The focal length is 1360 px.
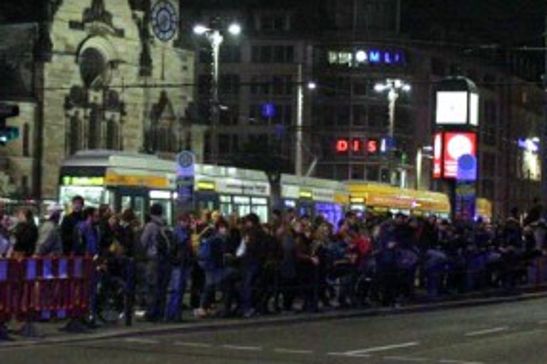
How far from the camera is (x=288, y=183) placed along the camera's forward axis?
5119 cm

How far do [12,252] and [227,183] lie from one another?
74.8ft

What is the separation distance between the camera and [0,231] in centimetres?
2414

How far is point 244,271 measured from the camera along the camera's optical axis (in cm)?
2589

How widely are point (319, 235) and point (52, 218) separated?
28.0ft

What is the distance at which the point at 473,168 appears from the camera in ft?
143

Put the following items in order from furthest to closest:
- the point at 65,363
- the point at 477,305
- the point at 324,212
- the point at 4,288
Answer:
the point at 324,212 > the point at 477,305 > the point at 4,288 > the point at 65,363

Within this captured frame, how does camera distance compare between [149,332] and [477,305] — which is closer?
[149,332]

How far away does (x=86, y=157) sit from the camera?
42287mm

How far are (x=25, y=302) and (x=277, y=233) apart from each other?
27.9ft

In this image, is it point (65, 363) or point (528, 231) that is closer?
point (65, 363)

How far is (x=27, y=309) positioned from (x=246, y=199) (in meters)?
27.0

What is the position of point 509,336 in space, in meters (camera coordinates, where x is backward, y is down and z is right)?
(-23.04, 2.62, 4.00)

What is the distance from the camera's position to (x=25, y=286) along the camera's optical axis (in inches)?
796

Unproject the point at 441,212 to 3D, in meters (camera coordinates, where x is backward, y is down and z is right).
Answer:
(-68.67, 1.54, 8.45)

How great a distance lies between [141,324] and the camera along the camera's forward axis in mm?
23030

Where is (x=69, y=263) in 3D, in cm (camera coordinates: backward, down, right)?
(-2116, 128, -318)

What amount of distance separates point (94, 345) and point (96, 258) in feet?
9.93

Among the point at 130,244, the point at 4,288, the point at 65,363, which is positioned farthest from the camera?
the point at 130,244

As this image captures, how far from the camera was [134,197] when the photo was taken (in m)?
42.4

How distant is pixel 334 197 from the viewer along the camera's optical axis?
56.0 metres

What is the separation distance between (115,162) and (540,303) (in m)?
14.1
